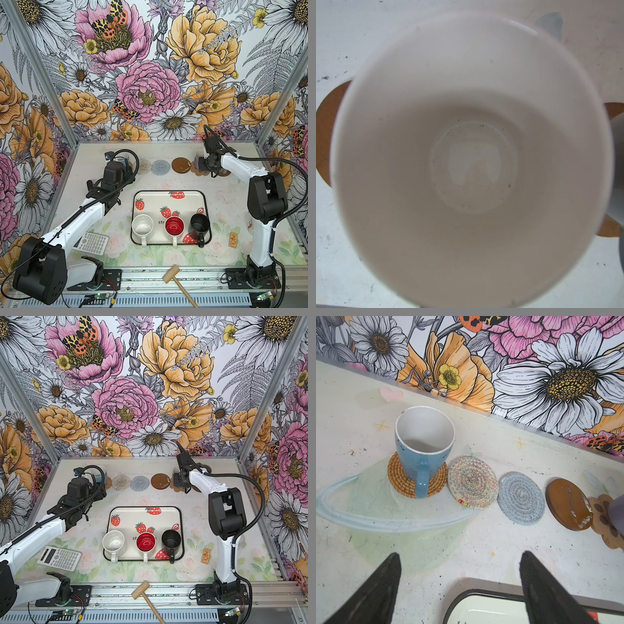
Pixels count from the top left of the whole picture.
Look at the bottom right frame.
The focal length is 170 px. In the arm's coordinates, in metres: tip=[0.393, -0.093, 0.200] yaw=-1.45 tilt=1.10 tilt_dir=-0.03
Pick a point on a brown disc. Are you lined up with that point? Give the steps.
Brown disc: at (568, 504)
Spot straight below the gripper: (422, 583)
Error right in the picture ≈ 0.296 m
Error up in the picture ≈ 0.137 m
Picture right, in the arm's axes = (cos(yaw), sin(yaw)) = (cos(-1.45), sin(-1.45)) = (0.121, -0.993)
Picture up, in the arm's axes = (-sin(yaw), cos(yaw)) = (0.993, 0.121)
Move = error right × picture right + error up × picture up = 0.296 × (0.121, -0.993) + 0.137 × (0.993, 0.121) = (0.172, -0.277) m
Goal = tip + move = (0.393, -0.093) + (0.172, -0.277) = (0.565, -0.370) m
Distance to move = √(0.172² + (-0.277)²) = 0.326 m
Lined up (within 0.02 m)? 0.326 ≥ 0.02, so no
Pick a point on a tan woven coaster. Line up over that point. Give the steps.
Tan woven coaster: at (402, 480)
Spot straight below the gripper: (422, 583)
Error right in the picture ≈ -0.050 m
Error up in the picture ≈ 0.140 m
Picture right, in the arm's axes = (cos(yaw), sin(yaw)) = (cos(-1.45), sin(-1.45)) = (0.121, -0.993)
Picture up, in the arm's axes = (-sin(yaw), cos(yaw)) = (0.993, 0.121)
Move = error right × picture right + error up × picture up = -0.050 × (0.121, -0.993) + 0.140 × (0.993, 0.121) = (0.133, 0.067) m
Goal = tip + move = (0.393, -0.093) + (0.133, 0.067) = (0.526, -0.026) m
Distance to move = √(0.133² + 0.067²) = 0.149 m
Lined up to begin with (within 0.02 m)? 0.149 ≥ 0.02, so no
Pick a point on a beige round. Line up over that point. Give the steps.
Beige round: at (472, 483)
Spot straight below the gripper: (422, 583)
Error right in the picture ≈ 0.076 m
Error up in the picture ≈ 0.156 m
Picture right, in the arm's axes = (cos(yaw), sin(yaw)) = (cos(-1.45), sin(-1.45)) = (0.121, -0.993)
Picture up, in the arm's axes = (-sin(yaw), cos(yaw)) = (0.993, 0.121)
Move = error right × picture right + error up × picture up = 0.076 × (0.121, -0.993) + 0.156 × (0.993, 0.121) = (0.164, -0.057) m
Goal = tip + move = (0.393, -0.093) + (0.164, -0.057) = (0.557, -0.150) m
Distance to move = √(0.164² + (-0.057)²) = 0.174 m
Lined up to begin with (within 0.02 m)? 0.174 ≥ 0.02, so no
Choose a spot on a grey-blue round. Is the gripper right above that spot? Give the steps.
Grey-blue round: at (521, 501)
Spot straight below the gripper: (422, 583)
Error right in the picture ≈ 0.181 m
Error up in the picture ≈ 0.131 m
Picture right, in the arm's axes = (cos(yaw), sin(yaw)) = (cos(-1.45), sin(-1.45)) = (0.121, -0.993)
Picture up, in the arm's axes = (-sin(yaw), cos(yaw)) = (0.993, 0.121)
Move = error right × picture right + error up × picture up = 0.181 × (0.121, -0.993) + 0.131 × (0.993, 0.121) = (0.152, -0.164) m
Goal = tip + move = (0.393, -0.093) + (0.152, -0.164) = (0.545, -0.257) m
Distance to move = √(0.152² + (-0.164)²) = 0.224 m
Lined up (within 0.02 m)? 0.224 ≥ 0.02, so no
